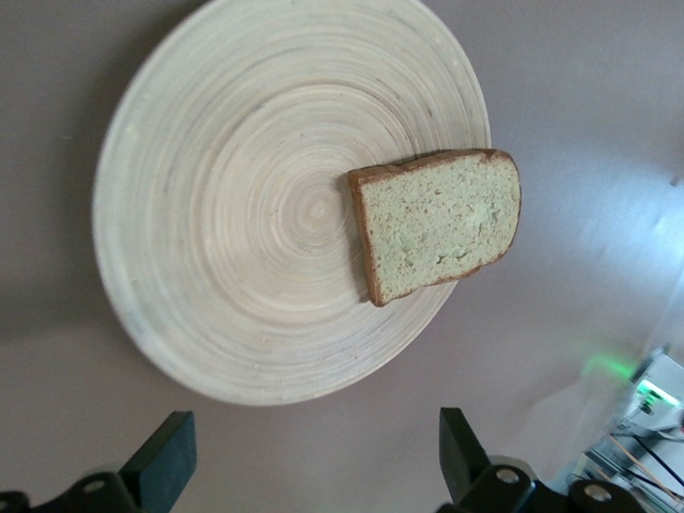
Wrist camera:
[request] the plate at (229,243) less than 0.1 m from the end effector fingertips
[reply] no
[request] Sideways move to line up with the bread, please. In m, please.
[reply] 0.09 m right
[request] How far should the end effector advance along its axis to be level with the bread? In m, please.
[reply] around 0.18 m
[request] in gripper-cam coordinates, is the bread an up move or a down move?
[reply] up
